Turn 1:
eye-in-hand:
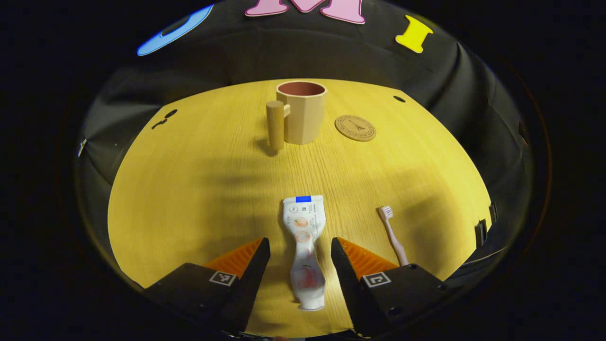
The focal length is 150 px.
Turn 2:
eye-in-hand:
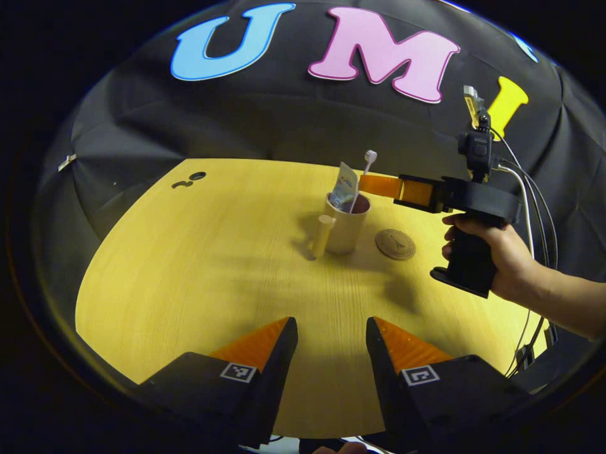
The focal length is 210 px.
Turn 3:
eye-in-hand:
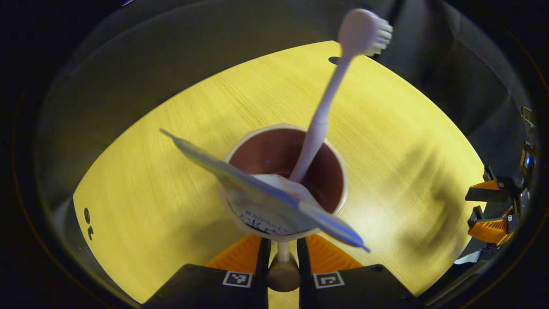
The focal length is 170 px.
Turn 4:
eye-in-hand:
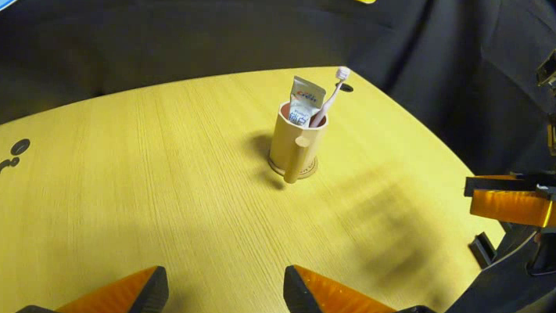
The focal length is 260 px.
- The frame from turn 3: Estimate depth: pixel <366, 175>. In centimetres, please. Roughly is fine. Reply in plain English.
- From where the picture was taken, pixel <366, 175> is about 22 centimetres away.
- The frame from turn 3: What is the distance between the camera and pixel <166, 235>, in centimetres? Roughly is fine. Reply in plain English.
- The image puts pixel <166, 235> at a depth of 19 centimetres.
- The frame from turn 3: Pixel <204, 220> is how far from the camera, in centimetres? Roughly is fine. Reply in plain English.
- Pixel <204, 220> is at a depth of 20 centimetres.
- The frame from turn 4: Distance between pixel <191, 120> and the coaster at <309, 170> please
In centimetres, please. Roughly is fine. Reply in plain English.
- Taking depth into account, pixel <191, 120> and the coaster at <309, 170> are 26 centimetres apart.
